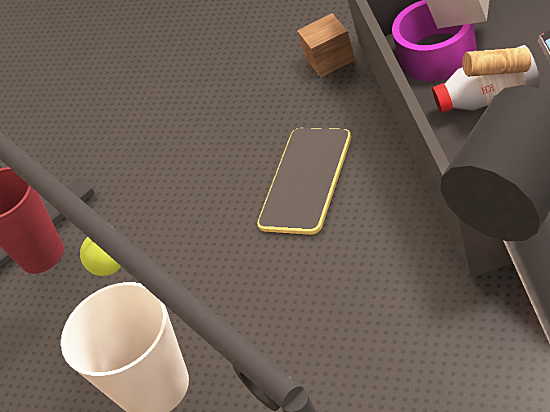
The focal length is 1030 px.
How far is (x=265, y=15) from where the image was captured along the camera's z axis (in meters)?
1.360

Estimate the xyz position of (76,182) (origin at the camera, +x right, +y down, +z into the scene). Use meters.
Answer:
(-0.234, -0.028, 1.224)

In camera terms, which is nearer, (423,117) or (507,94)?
(507,94)

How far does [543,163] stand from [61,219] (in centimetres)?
78.1

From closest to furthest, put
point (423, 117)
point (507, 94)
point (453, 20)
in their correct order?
point (507, 94)
point (423, 117)
point (453, 20)

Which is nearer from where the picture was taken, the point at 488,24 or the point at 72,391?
the point at 72,391

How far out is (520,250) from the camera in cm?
57.9

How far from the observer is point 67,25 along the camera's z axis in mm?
1468

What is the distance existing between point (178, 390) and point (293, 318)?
192mm

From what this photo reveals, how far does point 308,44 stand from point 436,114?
18.1cm

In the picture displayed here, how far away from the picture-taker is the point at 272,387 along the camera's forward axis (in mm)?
696

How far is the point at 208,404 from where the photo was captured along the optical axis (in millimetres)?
983

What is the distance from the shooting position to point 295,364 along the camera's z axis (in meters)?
0.985

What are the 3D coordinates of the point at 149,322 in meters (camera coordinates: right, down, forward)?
(-0.106, 0.099, 0.875)

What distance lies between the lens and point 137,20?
1.432m

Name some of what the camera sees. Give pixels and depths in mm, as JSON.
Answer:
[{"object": "phone", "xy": [304, 181], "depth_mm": 1130}, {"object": "cylinder", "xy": [496, 61], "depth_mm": 1067}]

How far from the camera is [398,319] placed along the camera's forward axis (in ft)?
3.238

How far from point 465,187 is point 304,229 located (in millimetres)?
544
